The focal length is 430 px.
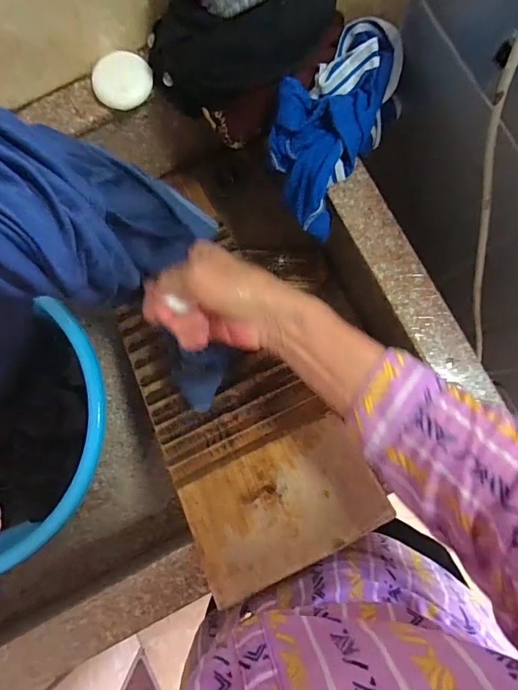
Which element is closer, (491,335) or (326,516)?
(326,516)

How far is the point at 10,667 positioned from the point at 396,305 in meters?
0.500

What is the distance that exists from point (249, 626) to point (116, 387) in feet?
1.263

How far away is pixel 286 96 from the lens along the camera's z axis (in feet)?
1.284

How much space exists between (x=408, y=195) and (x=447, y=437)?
0.357m

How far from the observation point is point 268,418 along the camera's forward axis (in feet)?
1.415

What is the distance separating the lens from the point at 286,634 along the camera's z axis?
273 millimetres

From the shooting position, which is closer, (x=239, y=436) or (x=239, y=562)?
(x=239, y=562)

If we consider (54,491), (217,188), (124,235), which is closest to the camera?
(124,235)

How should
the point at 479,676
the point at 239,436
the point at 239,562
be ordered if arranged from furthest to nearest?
the point at 239,436, the point at 239,562, the point at 479,676

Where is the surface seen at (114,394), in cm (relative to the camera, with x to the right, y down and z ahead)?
(-20.0, 6.8, 59.7)

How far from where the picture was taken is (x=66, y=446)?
0.509 metres

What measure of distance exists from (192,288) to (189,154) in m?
0.390

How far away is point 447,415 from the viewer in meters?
0.263

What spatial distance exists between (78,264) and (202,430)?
10.40 inches

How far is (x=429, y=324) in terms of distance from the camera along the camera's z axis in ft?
1.400

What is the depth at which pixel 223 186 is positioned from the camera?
62.4 cm

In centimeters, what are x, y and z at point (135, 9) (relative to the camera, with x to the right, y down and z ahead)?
(-12.0, -32.6, 41.9)

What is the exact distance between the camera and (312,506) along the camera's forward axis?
38.6 cm

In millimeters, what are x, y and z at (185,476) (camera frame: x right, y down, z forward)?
(-72, 128, 420)

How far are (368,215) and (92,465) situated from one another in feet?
1.301

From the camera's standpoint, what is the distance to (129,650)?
1.036 metres

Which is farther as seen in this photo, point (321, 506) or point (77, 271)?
point (321, 506)
